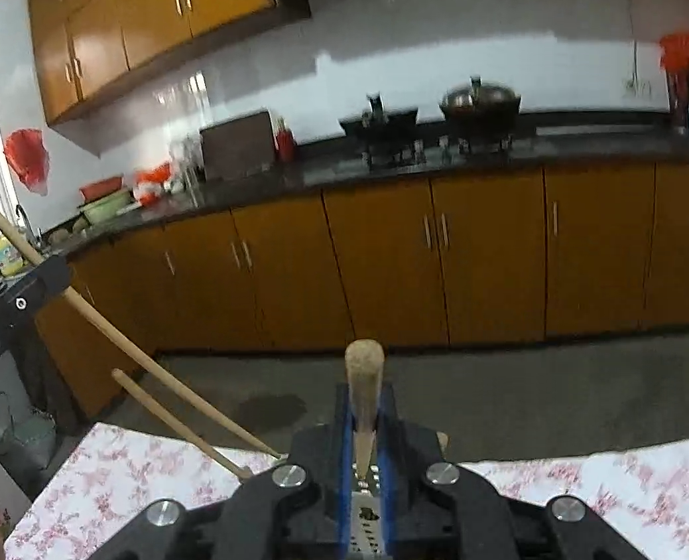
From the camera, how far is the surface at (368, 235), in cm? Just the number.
140.4
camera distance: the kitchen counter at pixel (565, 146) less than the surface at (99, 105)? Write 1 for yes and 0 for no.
1
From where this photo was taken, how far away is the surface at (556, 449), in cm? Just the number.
101.0
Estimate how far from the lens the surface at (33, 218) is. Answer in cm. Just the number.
177.5
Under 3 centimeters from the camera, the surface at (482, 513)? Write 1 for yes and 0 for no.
0
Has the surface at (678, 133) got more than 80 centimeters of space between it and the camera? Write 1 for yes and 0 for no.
1
